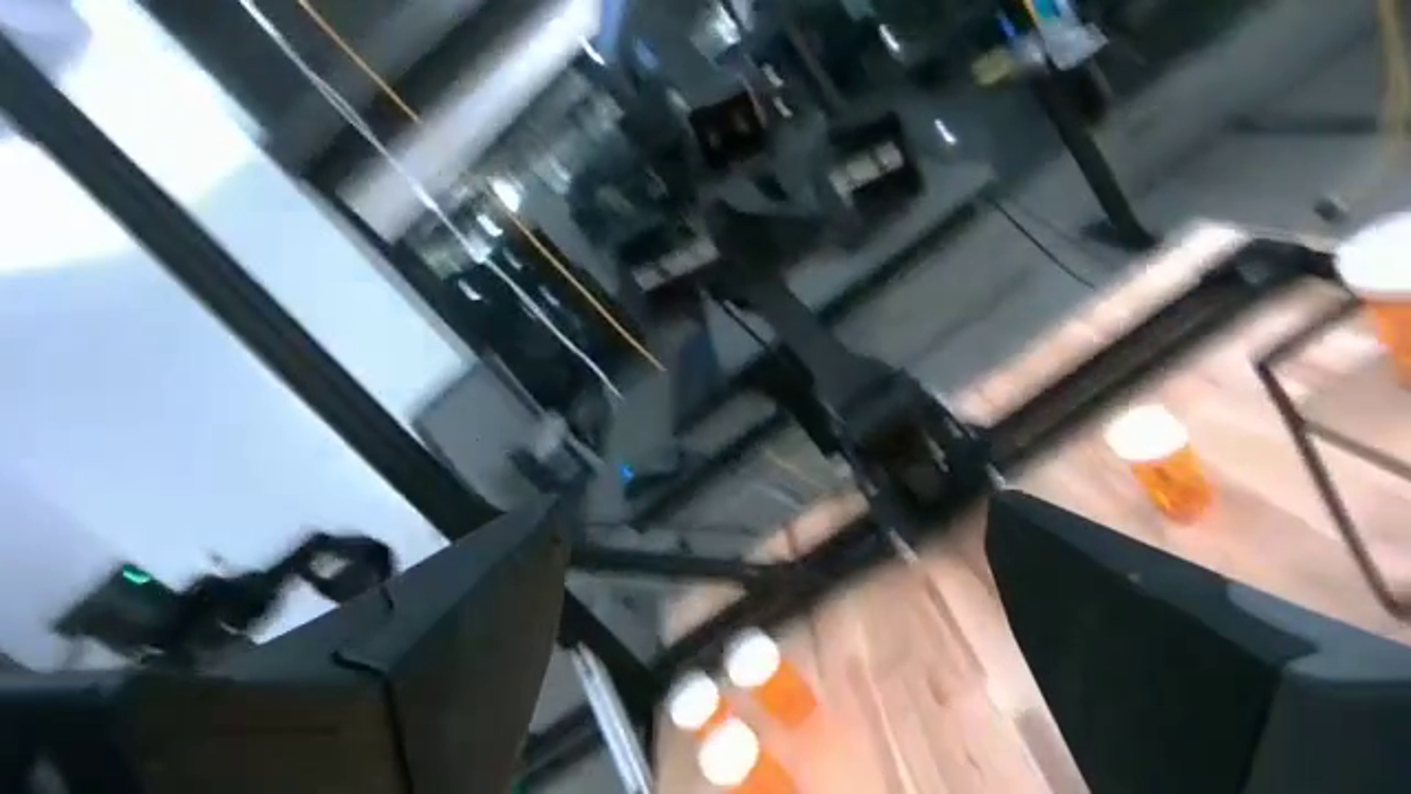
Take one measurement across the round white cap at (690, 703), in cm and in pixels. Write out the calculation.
Real size ≈ 4.5 cm
Endpoints: (673, 721), (712, 682)
Size in the image = √((712 − 673)² + (721 − 682)²) = 55 px
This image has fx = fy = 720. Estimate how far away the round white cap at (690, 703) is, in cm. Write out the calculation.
Depth = focal length × real size / size in the image = 720 × 4.5 / 55 = 58.9 cm
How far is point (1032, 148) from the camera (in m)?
3.337
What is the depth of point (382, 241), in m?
3.007
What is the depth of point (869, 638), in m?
0.617
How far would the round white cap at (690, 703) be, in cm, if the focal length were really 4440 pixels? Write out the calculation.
Depth = focal length × real size / size in the image = 4440 × 4.5 / 55 = 363.3 cm
